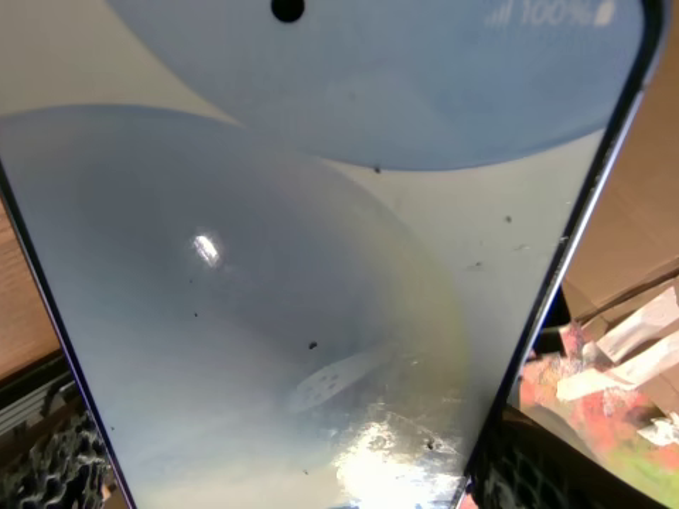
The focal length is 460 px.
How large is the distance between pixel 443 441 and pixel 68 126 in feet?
0.265

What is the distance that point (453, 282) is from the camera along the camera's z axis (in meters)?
0.068

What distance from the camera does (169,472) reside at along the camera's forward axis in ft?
0.298

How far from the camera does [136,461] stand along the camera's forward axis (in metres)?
0.088

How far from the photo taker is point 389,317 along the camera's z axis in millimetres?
71

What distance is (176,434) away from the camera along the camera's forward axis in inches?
3.31

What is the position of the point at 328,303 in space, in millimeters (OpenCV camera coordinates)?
(-2, 7, 69)

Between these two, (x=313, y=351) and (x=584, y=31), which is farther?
(x=313, y=351)

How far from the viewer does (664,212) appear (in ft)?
2.610

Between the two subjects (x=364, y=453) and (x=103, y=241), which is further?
(x=364, y=453)

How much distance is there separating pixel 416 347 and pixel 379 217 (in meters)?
0.024

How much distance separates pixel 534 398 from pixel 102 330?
112.9cm

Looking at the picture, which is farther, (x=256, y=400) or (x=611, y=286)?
(x=611, y=286)

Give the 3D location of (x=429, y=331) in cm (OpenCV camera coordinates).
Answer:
(1.4, 1.2, 7.3)

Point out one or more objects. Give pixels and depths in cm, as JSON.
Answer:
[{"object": "pale blue-grey screen", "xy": [297, 269], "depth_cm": 6.5}]

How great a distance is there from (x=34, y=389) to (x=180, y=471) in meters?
0.296

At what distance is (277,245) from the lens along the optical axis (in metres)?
0.063

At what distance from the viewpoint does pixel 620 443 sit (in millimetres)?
979
